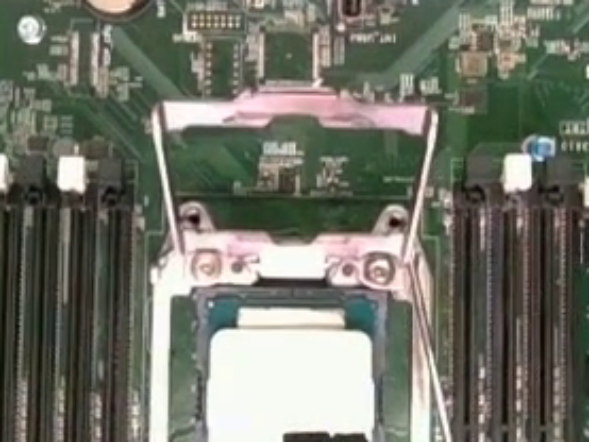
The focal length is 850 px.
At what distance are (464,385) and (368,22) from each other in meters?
0.102

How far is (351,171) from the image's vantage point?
0.764 ft

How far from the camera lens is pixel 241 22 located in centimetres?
23.1

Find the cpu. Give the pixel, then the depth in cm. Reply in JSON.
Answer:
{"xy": [290, 394], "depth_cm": 22.7}

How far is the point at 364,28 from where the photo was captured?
23.1 centimetres

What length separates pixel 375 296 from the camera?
0.756ft

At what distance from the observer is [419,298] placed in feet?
0.750

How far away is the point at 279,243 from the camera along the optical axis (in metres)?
0.226

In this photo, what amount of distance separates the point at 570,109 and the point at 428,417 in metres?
0.093

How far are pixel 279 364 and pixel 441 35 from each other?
10.0 cm

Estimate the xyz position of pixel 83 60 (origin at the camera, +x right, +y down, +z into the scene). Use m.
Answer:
(-0.059, -0.045, 0.231)

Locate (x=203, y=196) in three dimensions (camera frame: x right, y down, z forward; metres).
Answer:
(-0.025, -0.007, 0.233)

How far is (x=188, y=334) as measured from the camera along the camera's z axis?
0.767 feet

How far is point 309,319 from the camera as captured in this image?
22.9cm

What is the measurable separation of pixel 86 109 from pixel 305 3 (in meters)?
0.068
